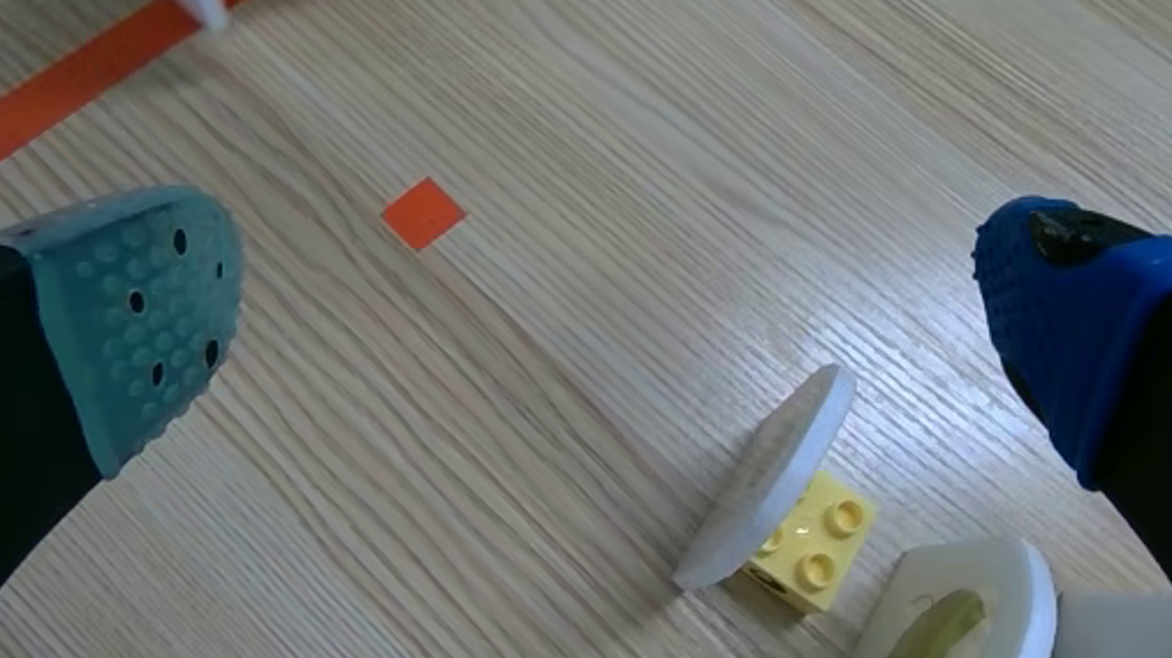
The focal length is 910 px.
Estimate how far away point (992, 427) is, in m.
0.28
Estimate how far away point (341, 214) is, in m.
0.29
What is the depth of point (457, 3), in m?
0.33
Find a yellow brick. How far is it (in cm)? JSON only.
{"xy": [804, 559], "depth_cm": 23.8}
